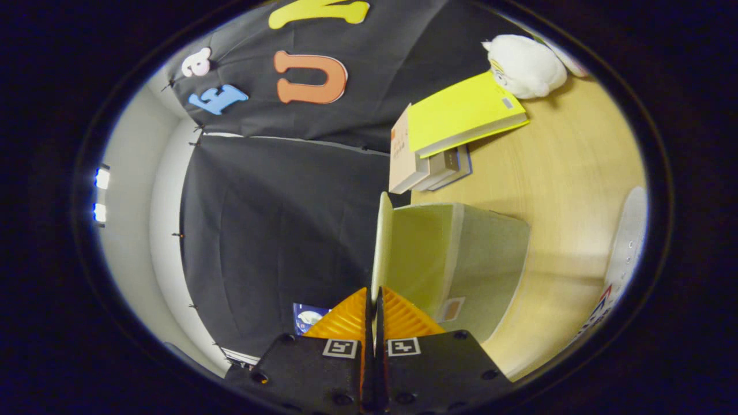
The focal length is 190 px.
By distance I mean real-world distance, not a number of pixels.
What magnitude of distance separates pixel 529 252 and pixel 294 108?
3.126ft

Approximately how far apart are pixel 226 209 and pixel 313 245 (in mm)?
592

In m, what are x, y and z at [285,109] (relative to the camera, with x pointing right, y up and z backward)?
(-0.401, 0.536, -0.640)

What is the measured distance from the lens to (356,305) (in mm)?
108

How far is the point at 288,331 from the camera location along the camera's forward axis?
0.93m

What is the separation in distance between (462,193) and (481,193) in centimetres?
6.5

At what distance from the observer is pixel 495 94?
0.23 m

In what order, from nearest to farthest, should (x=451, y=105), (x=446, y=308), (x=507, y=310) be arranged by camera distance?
1. (x=446, y=308)
2. (x=507, y=310)
3. (x=451, y=105)

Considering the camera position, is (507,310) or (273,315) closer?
(507,310)

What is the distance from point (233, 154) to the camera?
2.661 feet

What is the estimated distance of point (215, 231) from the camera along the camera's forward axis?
81.2 centimetres

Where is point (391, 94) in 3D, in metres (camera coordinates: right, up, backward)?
(0.058, 0.466, -0.514)

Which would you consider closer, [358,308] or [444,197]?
[358,308]

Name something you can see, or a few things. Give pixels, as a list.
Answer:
- wooden worktop [576, 173]

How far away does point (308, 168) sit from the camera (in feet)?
2.94

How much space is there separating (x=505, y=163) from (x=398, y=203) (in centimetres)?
71.5

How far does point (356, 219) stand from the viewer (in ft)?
3.19

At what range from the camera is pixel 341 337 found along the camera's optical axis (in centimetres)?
7.1
